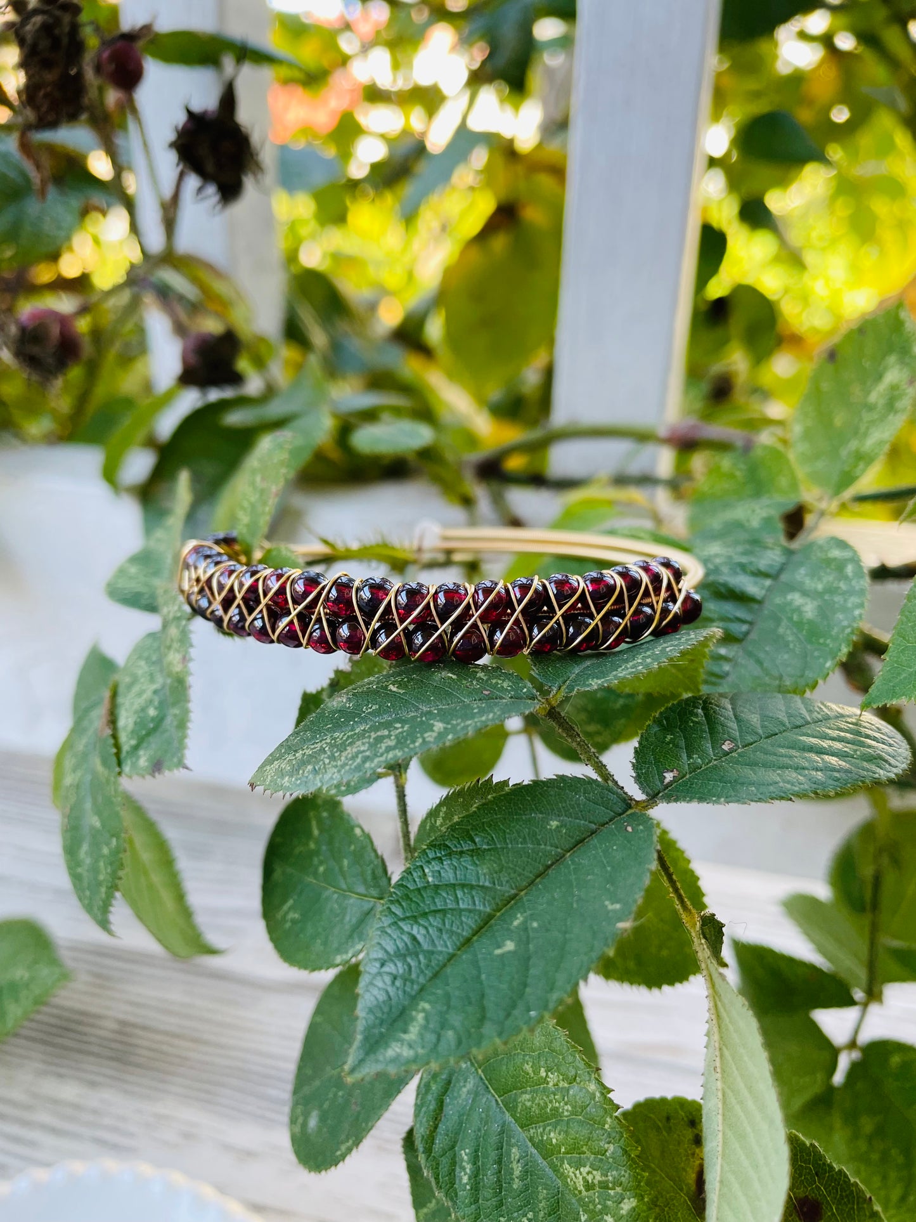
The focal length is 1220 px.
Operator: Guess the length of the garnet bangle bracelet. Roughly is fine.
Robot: 0.07 m.
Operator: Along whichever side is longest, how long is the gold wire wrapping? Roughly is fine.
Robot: 0.07 m.
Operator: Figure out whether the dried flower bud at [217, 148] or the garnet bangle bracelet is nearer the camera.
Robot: The garnet bangle bracelet.
